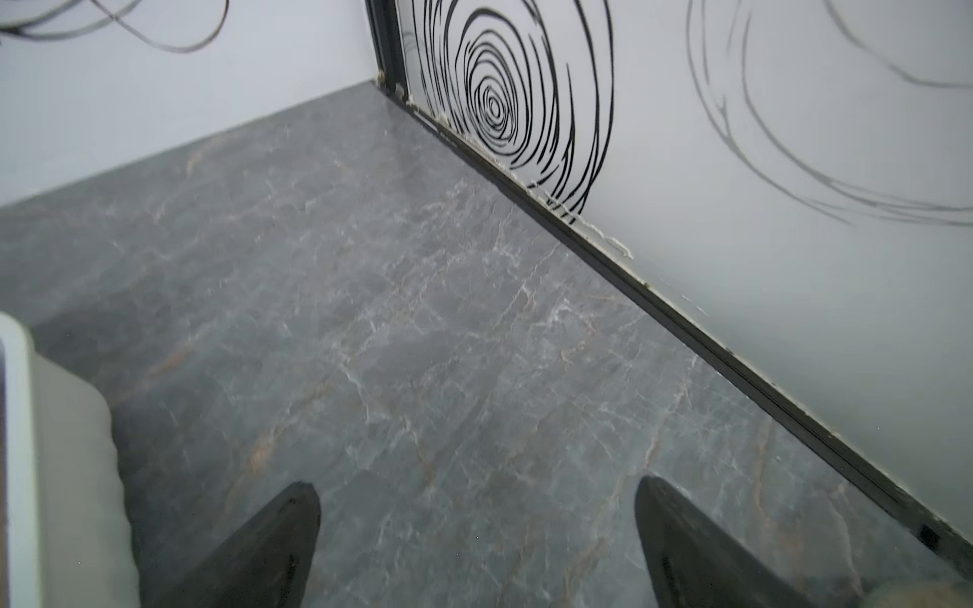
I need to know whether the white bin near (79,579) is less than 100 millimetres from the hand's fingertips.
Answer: no
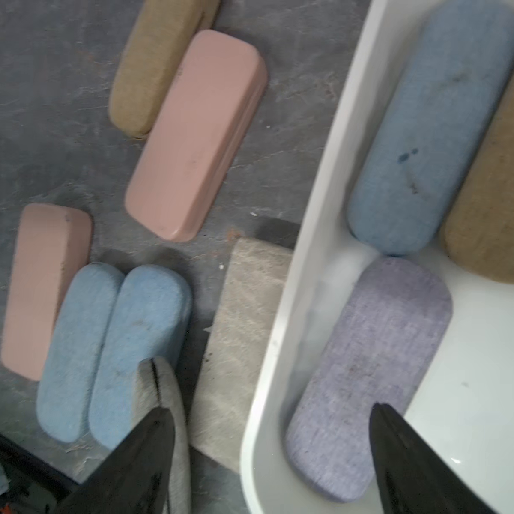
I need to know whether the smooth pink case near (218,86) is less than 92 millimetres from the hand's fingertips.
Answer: no
